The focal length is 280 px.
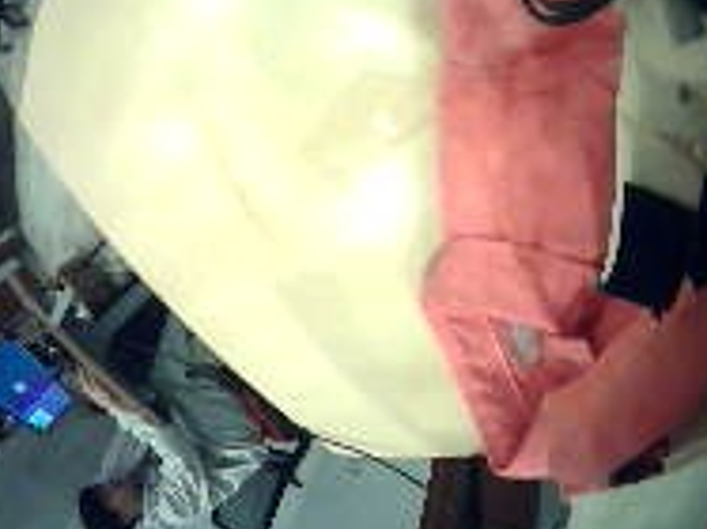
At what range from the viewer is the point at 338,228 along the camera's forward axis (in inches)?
7.72

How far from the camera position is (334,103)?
0.146 m

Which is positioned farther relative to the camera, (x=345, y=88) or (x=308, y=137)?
(x=308, y=137)

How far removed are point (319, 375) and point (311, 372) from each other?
1.0 cm

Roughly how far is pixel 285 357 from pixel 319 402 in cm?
10.1

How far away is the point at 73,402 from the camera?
1123 millimetres

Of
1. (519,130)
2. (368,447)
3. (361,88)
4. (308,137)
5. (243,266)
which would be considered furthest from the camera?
(368,447)

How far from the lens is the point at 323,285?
0.231 meters

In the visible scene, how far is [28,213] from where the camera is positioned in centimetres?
164.3

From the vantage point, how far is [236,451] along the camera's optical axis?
37.66 inches

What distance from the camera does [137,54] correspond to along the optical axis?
13.6cm

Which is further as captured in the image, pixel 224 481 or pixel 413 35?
pixel 224 481

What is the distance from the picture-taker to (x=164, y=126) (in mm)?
171

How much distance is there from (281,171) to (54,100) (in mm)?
289

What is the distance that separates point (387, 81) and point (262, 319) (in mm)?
242

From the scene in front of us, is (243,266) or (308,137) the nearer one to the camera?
(308,137)

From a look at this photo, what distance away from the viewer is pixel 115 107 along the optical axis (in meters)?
0.165

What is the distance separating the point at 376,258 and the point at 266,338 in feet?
0.561

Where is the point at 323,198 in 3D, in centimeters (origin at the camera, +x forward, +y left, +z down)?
(18.4, 1.9, -4.4)

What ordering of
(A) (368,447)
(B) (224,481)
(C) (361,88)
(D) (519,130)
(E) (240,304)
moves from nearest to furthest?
(D) (519,130) < (C) (361,88) < (E) (240,304) < (A) (368,447) < (B) (224,481)

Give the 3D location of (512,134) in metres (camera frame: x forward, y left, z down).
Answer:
(0.117, -0.074, -0.058)

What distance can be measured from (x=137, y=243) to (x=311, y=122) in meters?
0.255

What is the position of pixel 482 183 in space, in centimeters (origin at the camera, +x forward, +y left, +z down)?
(14.4, -6.9, -4.2)
